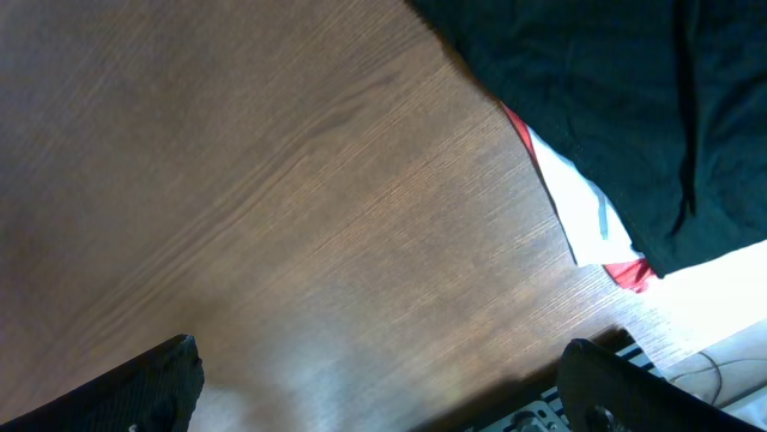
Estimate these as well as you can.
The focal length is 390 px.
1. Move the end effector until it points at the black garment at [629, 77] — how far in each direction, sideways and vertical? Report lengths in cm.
18.6 to the right, 4.5 up
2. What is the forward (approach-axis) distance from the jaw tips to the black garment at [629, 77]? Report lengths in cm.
23.5
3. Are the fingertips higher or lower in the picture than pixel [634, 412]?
higher
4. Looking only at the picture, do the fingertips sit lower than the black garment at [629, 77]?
yes
